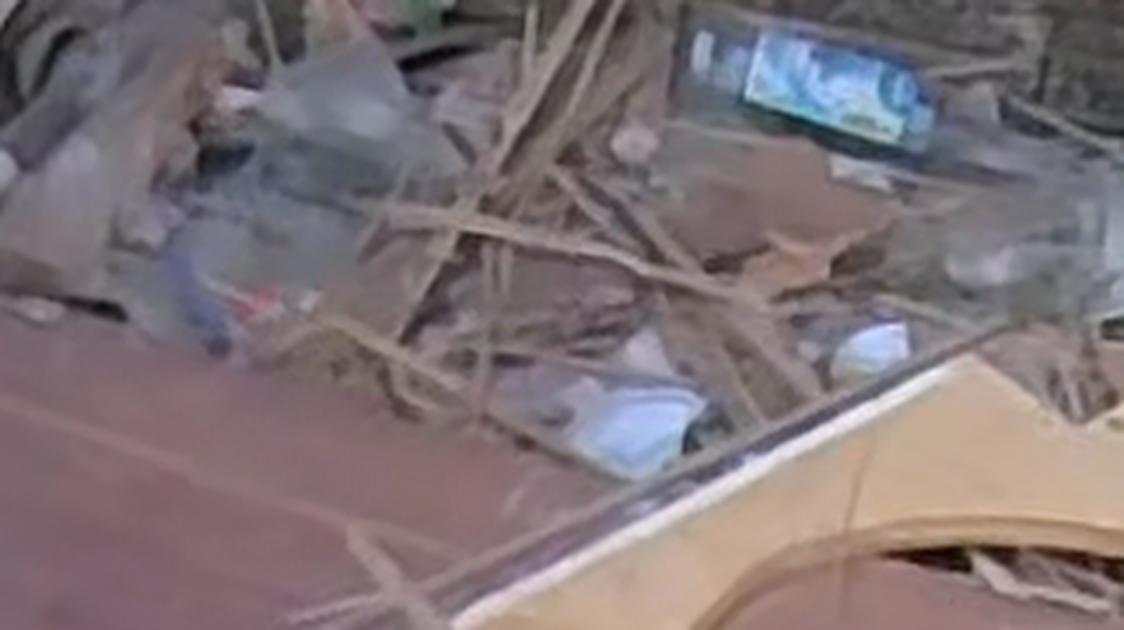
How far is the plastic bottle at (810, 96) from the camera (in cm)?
144.7
